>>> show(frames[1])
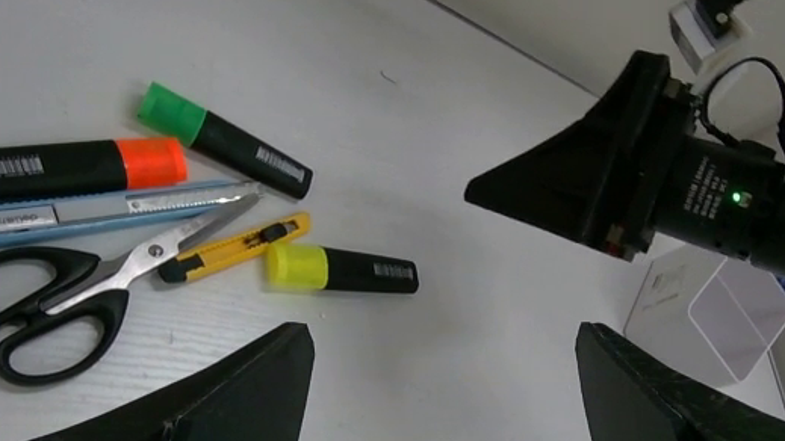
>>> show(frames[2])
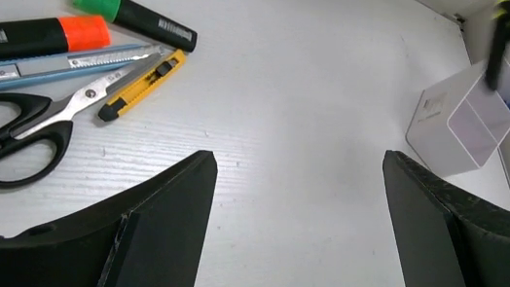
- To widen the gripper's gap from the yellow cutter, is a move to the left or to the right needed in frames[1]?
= right
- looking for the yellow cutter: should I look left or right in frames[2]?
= left
